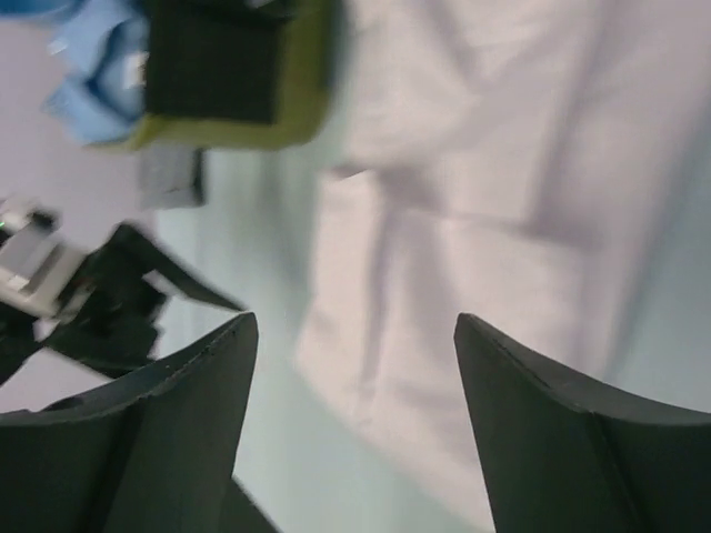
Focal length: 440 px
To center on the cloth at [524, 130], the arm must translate right.
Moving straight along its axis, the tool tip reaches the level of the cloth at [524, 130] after 15 cm.
